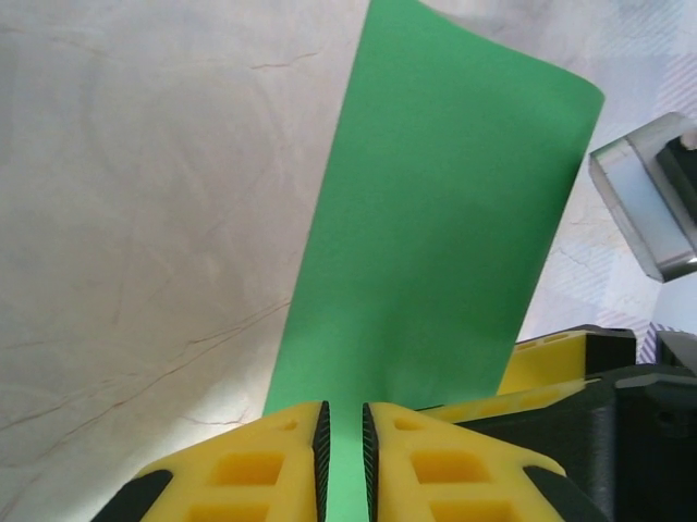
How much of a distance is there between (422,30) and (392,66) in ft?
0.047

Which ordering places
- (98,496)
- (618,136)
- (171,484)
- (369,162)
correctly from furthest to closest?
(618,136), (369,162), (98,496), (171,484)

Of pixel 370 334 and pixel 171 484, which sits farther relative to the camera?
pixel 370 334

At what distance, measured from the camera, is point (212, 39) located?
0.075 meters

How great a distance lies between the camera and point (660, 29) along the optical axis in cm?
25.2

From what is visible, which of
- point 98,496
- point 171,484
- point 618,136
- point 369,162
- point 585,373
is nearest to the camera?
point 171,484

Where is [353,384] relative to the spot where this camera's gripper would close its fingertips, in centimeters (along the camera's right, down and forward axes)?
(0.2, 0.1, 3.3)

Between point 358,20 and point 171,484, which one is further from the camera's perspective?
point 358,20

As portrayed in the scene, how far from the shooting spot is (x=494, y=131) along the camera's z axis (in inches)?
5.04

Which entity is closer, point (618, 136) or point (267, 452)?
point (267, 452)

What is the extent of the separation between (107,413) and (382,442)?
0.052 metres

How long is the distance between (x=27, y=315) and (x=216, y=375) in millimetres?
40

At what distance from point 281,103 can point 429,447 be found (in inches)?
2.81

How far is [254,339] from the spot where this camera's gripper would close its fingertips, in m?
0.028

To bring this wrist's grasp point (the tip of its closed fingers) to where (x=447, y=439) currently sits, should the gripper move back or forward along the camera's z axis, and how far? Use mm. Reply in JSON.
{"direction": "back", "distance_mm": 21}

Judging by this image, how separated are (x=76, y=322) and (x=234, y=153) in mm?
42

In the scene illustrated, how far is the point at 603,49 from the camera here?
0.201m

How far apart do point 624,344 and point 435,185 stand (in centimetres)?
9.5

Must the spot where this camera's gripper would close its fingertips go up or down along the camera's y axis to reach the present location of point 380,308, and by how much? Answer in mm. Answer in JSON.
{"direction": "up", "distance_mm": 22}

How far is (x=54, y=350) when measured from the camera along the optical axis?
0.233 feet

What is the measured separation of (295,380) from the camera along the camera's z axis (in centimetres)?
11.3

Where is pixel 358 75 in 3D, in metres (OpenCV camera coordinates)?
(0.004, -0.044, 0.101)

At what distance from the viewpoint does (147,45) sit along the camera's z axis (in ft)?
0.225

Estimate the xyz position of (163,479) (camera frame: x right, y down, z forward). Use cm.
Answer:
(-2.6, 3.1, 6.1)

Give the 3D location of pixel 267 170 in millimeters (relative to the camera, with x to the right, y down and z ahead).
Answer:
(-16, -20, 90)

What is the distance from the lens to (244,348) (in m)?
0.099

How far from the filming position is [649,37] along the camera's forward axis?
24.3 centimetres
